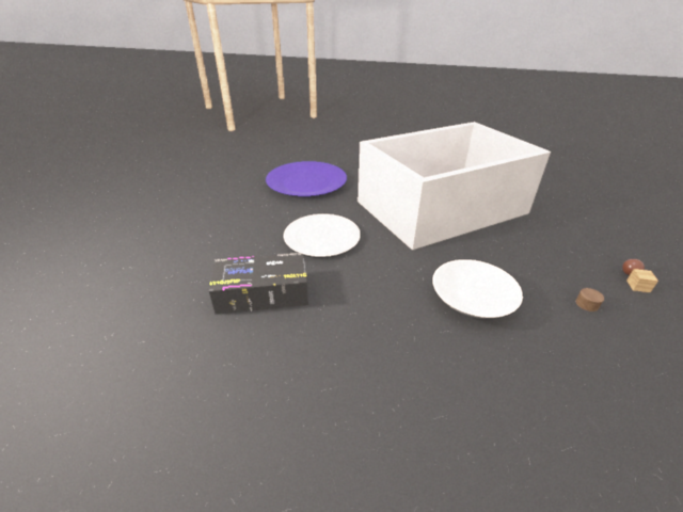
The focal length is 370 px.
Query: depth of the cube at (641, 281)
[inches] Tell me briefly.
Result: About 28.8 in from the camera.
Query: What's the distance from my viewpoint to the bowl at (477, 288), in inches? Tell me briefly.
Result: About 29.3 in from the camera.
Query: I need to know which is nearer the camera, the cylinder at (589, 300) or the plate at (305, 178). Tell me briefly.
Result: Going with the cylinder.
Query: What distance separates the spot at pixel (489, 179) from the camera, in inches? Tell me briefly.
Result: It's 33.4 in away.
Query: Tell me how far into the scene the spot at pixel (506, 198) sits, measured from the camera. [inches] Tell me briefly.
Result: Around 36.1 in.
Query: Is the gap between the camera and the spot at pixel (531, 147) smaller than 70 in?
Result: yes
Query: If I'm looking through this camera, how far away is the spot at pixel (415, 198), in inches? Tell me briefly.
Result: It's 31.2 in away.
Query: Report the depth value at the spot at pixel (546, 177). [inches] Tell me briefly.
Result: Approximately 46.4 in.
